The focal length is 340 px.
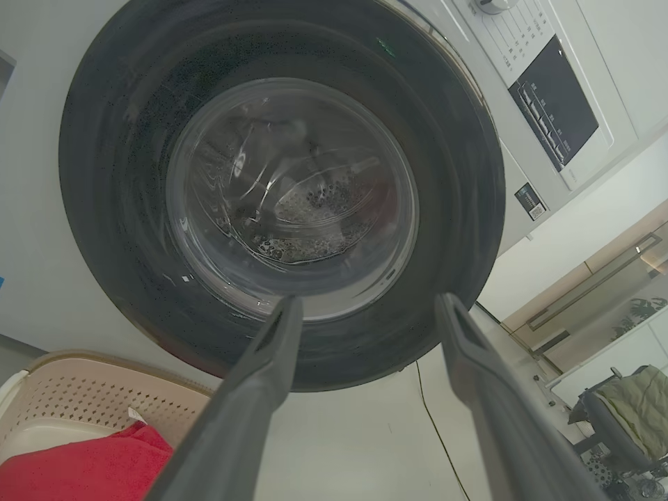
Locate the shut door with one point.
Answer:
(118, 209)

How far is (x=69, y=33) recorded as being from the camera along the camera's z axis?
0.925ft

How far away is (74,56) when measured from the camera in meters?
0.287

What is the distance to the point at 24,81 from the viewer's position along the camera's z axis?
0.969 ft

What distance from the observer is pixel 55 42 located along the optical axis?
28.4 cm
